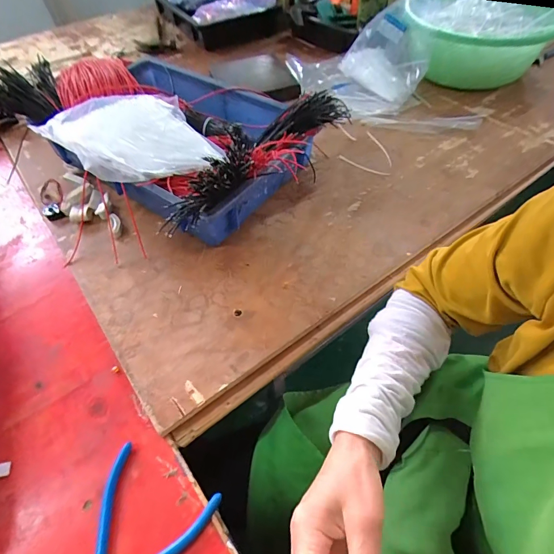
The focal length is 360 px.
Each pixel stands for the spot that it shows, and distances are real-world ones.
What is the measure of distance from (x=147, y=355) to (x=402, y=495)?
0.330 meters

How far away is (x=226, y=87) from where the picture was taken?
2.225 ft

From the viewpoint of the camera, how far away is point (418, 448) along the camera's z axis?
41.6 centimetres

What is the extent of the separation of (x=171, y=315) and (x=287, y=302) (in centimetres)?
15.3

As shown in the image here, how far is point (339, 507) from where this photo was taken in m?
0.266

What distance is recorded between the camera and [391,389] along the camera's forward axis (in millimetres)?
337

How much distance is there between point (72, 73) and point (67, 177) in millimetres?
192

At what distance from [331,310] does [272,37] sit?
0.999 m

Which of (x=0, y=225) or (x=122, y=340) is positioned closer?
(x=122, y=340)

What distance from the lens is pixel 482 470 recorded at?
335 mm

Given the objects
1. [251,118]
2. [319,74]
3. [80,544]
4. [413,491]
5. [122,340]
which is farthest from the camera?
[319,74]

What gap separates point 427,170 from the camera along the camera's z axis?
2.064 ft

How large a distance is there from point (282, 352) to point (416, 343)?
158 millimetres

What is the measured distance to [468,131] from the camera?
2.240ft

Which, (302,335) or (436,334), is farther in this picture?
(302,335)

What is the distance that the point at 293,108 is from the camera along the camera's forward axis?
597 mm

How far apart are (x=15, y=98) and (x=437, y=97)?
2.584ft

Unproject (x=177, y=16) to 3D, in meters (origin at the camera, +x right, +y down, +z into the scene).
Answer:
(-0.275, -0.724, 1.005)

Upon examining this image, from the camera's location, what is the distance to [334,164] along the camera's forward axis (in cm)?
65.3

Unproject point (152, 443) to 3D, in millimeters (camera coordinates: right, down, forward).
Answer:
(-136, 182, 396)

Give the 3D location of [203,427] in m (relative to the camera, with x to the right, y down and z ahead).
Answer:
(-0.084, 0.172, 0.413)

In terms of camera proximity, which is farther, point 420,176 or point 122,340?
point 420,176

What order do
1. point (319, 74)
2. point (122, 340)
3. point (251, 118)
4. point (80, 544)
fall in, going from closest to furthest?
point (80, 544) → point (122, 340) → point (251, 118) → point (319, 74)
